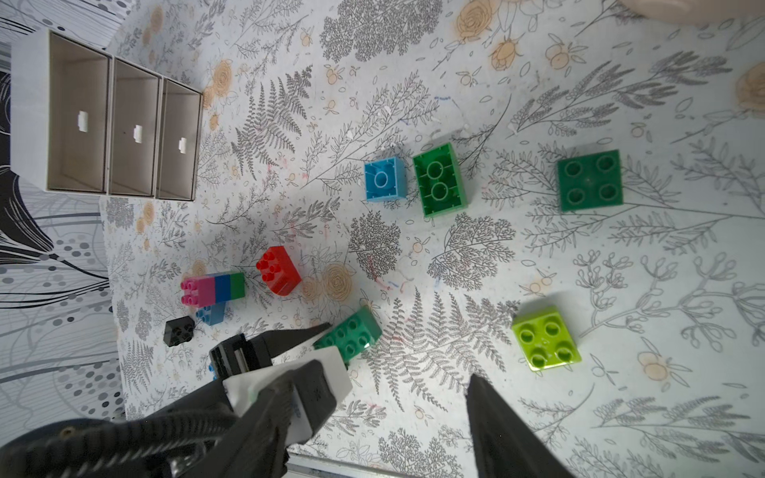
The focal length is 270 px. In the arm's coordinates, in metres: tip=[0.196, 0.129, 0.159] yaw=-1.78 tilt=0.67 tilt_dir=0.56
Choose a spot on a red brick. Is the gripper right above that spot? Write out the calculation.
Red brick: at (279, 268)
Going straight down, the gripper lands at: (466, 304)
Offset right in the picture ≈ -0.200 m
Offset up in the picture ≈ 0.019 m
Picture right, in the arm's axes = (cos(yaw), sin(yaw)) = (cos(-1.78), sin(-1.78)) = (-0.208, -0.978)
Picture up, in the arm's axes = (-sin(yaw), cos(yaw)) = (0.978, -0.208)
Move = offset right * picture right + offset up * picture up = -0.200 * (-0.208, -0.978) + 0.019 * (0.978, -0.208) = (0.060, 0.192) m
Goal = tip + move = (0.196, 0.129) + (0.060, 0.192) = (0.256, 0.321) m
Distance to move = sqrt(0.060^2 + 0.192^2) = 0.201 m
Lined up (within 0.02 m)? 0.201 >= 0.02, so no
